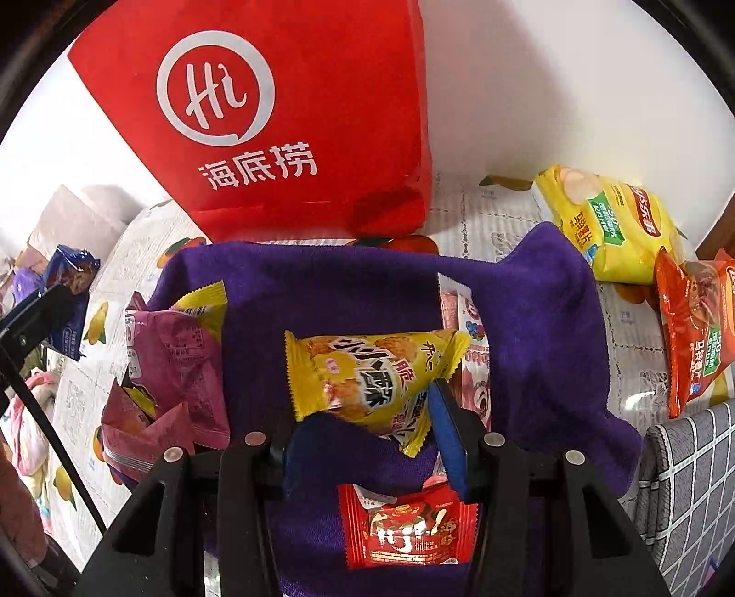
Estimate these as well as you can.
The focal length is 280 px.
Input: For the log: distance between the desk @ column 483, row 216 and point column 596, row 301 (inches)?
Output: 5.2 in.
Input: what is distance of point column 384, row 374 to the camera
Answer in inches.
Output: 4.3 in.
Input: If you stretched a string from point column 384, row 374 straight to point column 281, row 114, how long would it be (inches)?
Output: 5.7 in.
Input: how far apart point column 195, row 144 and point column 149, row 194
Answer in inches.
Output: 13.4 in.
